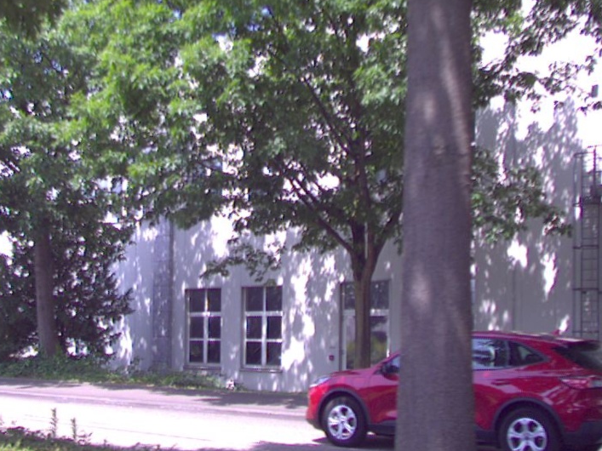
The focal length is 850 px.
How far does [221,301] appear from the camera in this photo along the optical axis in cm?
3229

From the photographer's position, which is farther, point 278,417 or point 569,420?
point 278,417

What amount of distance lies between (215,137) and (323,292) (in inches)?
506

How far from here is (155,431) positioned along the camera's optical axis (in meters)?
13.7

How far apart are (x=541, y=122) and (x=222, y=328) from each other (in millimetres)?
18574

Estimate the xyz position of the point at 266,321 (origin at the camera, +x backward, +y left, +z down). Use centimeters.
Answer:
(-3116, 132, 346)

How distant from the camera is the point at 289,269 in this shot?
99.8 feet

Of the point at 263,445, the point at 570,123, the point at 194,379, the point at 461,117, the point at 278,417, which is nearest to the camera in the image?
the point at 461,117

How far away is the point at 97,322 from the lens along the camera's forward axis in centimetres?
3039

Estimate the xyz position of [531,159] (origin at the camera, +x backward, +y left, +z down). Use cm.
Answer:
(-2541, -665, -181)

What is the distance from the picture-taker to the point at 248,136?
60.0 feet

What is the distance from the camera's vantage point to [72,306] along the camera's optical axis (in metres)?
31.7

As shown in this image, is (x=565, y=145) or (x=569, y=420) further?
(x=565, y=145)

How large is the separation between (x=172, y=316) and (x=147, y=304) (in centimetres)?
163

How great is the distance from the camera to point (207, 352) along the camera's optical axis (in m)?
32.9

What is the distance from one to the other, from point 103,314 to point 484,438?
23468mm

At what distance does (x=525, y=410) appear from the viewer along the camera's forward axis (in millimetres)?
10221

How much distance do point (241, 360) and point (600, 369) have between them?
74.2 feet

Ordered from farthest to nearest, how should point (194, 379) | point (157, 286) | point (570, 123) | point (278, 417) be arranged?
point (157, 286) → point (194, 379) → point (570, 123) → point (278, 417)

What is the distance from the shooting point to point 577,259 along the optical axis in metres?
24.2

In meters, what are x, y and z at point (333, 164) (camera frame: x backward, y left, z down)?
(-19.31, -0.69, -1.30)

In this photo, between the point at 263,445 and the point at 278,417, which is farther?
the point at 278,417

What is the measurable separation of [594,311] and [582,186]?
3.36m
